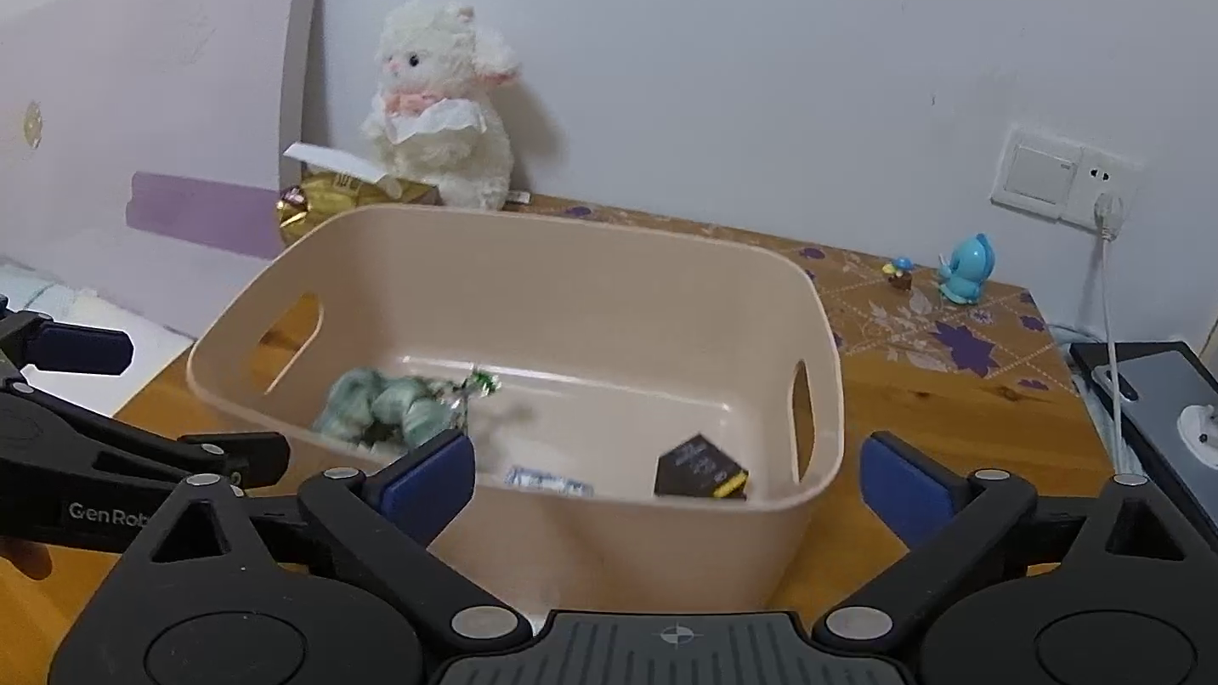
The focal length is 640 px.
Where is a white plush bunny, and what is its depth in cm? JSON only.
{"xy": [439, 104], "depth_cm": 53.1}
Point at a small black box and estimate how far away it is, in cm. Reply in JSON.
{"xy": [702, 467], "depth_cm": 32.6}
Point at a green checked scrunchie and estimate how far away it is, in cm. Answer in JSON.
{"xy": [383, 401], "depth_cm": 30.5}
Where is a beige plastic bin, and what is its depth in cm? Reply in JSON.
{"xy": [545, 257], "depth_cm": 37.8}
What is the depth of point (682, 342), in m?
0.396
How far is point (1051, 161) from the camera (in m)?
0.557
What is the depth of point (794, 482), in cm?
28.5
